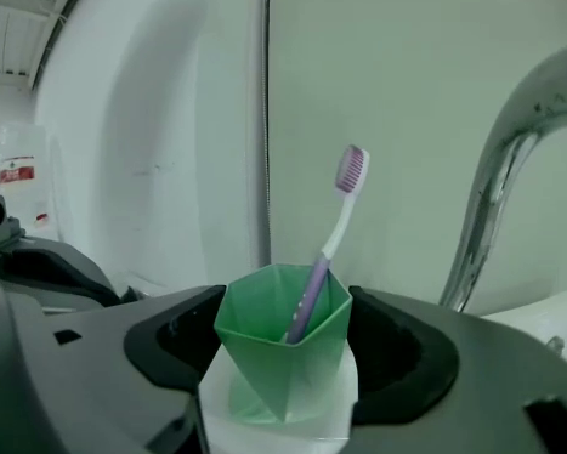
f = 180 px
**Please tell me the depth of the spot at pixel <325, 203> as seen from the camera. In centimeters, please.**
~31.0 centimeters

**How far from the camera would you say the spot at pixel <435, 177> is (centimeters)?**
~24.3 centimeters

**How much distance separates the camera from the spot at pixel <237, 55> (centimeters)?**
~22.1 centimeters

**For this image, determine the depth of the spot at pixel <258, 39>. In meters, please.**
~0.255 meters

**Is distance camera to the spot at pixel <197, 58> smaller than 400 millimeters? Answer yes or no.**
Yes

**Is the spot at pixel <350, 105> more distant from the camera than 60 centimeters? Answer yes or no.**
No

